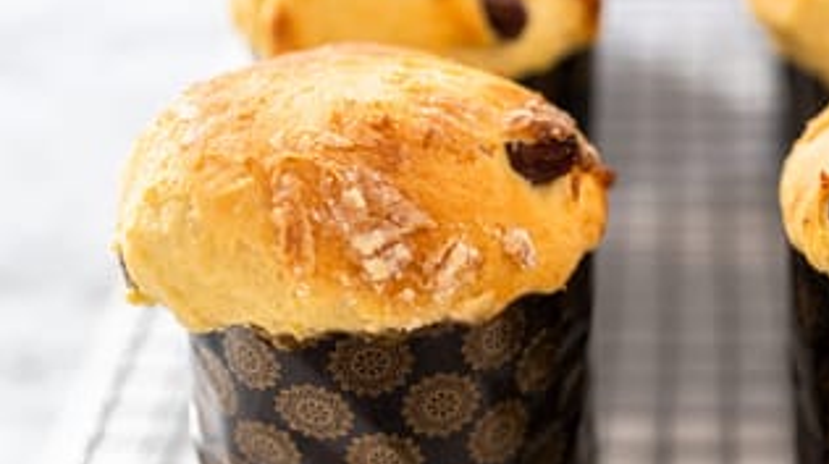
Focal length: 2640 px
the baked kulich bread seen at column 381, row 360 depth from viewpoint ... 49 cm.
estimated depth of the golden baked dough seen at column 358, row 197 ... 49 cm.
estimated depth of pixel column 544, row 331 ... 51 cm.
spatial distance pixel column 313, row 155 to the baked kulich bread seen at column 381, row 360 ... 4 cm.
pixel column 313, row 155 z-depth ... 49 cm.
